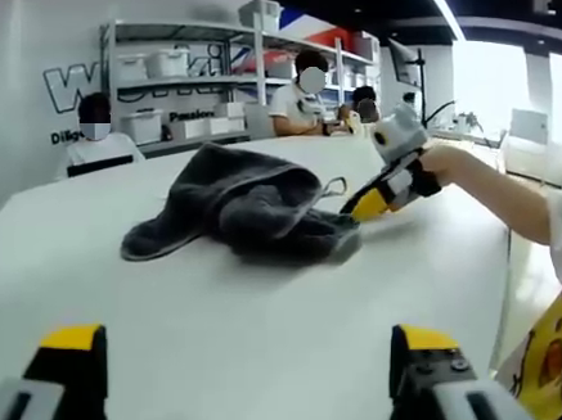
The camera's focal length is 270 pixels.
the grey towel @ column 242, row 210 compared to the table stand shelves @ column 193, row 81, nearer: The grey towel
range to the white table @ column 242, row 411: 0.13 metres
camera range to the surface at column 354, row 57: 4.15 metres
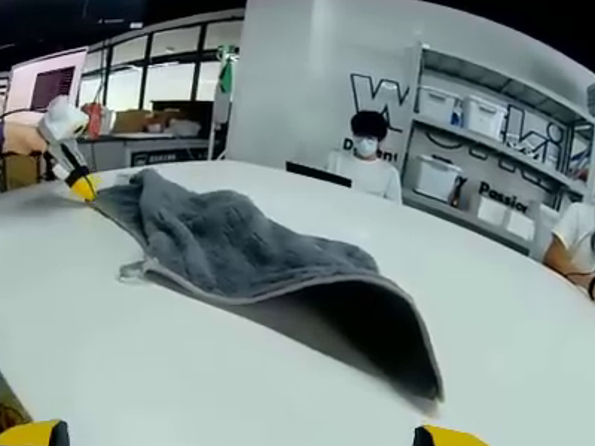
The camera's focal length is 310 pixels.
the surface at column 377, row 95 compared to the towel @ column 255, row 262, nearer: The towel @ column 255, row 262
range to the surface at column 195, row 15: 3.41 metres
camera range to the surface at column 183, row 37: 3.67 metres
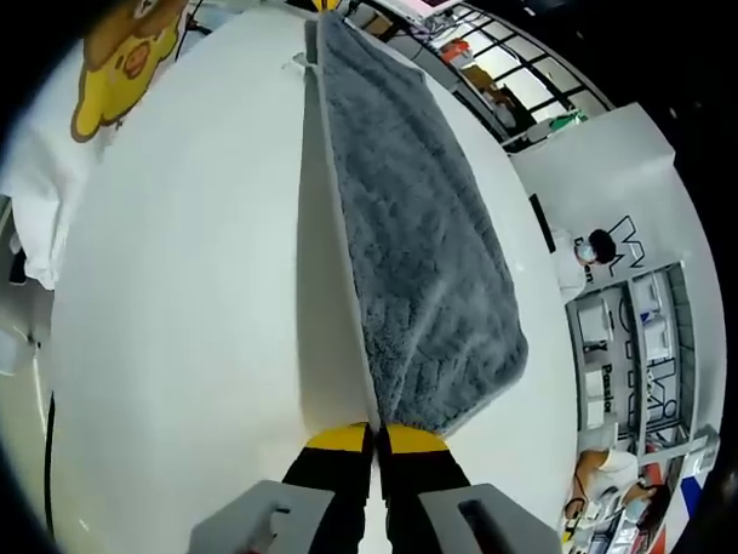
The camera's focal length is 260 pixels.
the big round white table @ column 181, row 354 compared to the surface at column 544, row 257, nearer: The big round white table @ column 181, row 354
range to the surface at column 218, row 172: 0.13 metres
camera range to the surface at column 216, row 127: 0.14 metres
